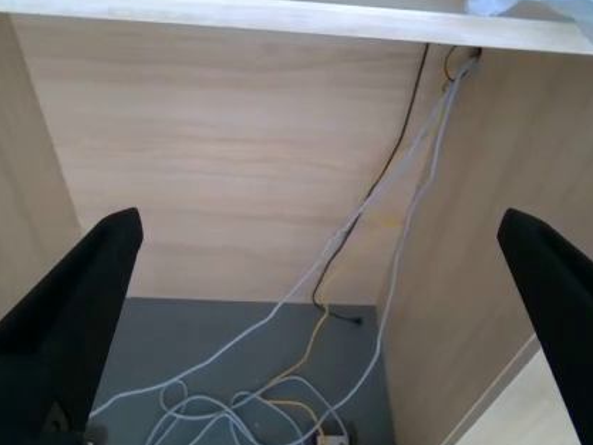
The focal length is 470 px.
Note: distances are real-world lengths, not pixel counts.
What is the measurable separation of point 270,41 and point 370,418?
0.85 meters

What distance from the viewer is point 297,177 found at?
40.17 inches

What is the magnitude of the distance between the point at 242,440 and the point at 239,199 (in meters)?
0.54

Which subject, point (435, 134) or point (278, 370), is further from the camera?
point (278, 370)

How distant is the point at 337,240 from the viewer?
44.93 inches

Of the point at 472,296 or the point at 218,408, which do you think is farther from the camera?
the point at 218,408

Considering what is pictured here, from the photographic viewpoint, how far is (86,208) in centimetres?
107.1

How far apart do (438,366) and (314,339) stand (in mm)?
418

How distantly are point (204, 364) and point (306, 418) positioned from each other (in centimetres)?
28.1

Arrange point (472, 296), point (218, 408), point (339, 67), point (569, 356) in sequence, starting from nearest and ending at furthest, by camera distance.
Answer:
1. point (569, 356)
2. point (472, 296)
3. point (339, 67)
4. point (218, 408)

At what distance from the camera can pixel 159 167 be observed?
1.00 metres

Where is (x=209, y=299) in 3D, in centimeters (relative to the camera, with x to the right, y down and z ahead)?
(-23.6, 21.5, 129.8)

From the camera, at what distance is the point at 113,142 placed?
954 millimetres

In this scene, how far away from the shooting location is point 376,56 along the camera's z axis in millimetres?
846

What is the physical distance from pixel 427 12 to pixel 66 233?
0.97 metres

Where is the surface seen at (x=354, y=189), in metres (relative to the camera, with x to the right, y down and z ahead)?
(0.124, -0.064, 1.043)

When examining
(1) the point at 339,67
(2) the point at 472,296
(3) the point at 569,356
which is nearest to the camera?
(3) the point at 569,356

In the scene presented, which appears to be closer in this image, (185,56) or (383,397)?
(185,56)

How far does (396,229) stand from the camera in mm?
1122

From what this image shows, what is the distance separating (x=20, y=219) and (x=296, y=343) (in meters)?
0.69

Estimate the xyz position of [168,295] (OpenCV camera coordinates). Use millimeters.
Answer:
(-344, 201, 1285)

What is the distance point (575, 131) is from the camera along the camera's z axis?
0.56 meters

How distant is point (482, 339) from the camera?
72.8cm
